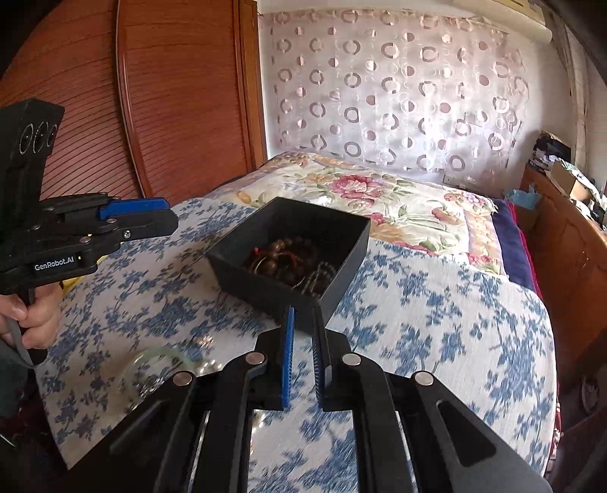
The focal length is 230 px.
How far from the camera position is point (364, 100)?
5.198ft

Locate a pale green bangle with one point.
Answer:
(147, 357)

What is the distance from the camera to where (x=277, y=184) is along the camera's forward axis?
3.613ft

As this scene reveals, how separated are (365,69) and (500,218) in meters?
1.515

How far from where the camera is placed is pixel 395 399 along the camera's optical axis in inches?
2.55

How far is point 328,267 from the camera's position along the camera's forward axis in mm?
260

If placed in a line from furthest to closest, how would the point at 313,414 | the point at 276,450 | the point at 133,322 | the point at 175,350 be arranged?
the point at 133,322 > the point at 175,350 > the point at 313,414 > the point at 276,450

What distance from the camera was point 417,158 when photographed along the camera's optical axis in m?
1.694

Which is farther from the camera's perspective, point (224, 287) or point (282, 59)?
point (282, 59)

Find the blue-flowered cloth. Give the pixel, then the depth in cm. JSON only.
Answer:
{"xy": [436, 322], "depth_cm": 20.3}

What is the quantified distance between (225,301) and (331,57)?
6.967 feet

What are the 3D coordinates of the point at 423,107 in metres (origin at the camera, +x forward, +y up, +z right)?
(1.400, 1.184, 0.963)

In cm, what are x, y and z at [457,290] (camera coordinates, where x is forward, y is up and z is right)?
(23.0, -4.1, 18.3)

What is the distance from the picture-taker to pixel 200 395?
64 mm

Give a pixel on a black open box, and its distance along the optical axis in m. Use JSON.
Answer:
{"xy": [341, 242], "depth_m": 0.272}

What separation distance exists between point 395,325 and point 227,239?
192 millimetres

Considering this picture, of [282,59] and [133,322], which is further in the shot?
[282,59]

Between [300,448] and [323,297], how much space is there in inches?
4.75

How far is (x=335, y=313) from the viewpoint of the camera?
225mm

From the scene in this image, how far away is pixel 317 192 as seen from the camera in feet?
3.521

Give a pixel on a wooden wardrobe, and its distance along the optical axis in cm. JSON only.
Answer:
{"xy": [133, 94], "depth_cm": 54.6}
